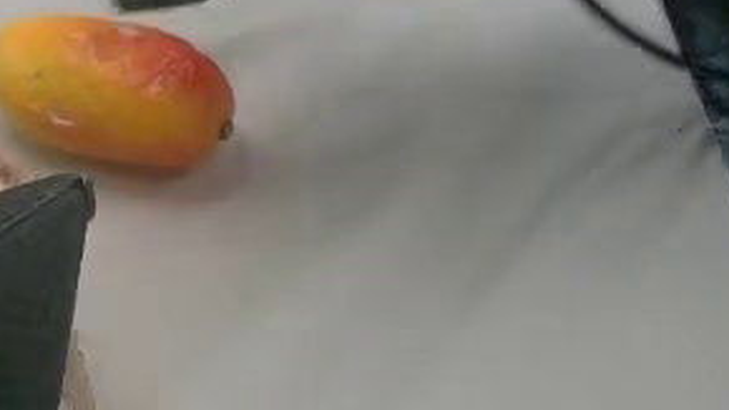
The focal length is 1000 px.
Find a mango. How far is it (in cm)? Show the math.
Position in the image: (94, 89)
Edge pixels: (98, 157), (120, 23)
Apparent size = √((120 - 98)² + (157 - 23)²) = 136 px
Actual size ≈ 5.1 cm
Distance = focal length · actual size / apparent size = 1000 · 5.1 / 136 = 37.5 cm
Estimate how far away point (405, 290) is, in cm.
32.4
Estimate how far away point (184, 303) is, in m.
0.320
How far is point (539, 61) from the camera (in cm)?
41.2
